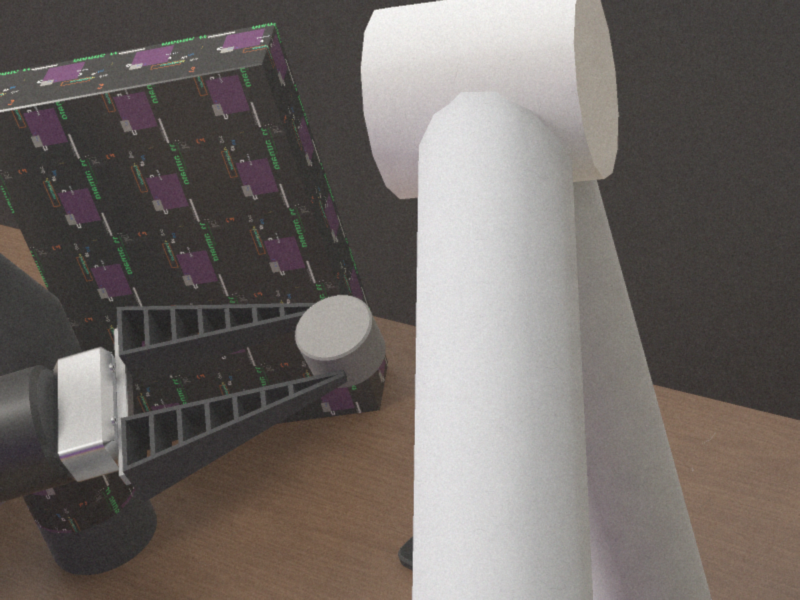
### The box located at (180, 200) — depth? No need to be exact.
1.2 m

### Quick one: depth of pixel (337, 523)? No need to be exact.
1.2 m

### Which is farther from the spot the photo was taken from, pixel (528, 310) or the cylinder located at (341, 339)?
The cylinder located at (341, 339)

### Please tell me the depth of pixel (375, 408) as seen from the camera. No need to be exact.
1.3 m

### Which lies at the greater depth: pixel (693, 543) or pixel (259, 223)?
Pixel (259, 223)

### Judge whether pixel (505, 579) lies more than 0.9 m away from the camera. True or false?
False

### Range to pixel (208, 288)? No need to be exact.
1.2 m

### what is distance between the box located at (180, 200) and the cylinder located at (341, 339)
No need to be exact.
0.3 m

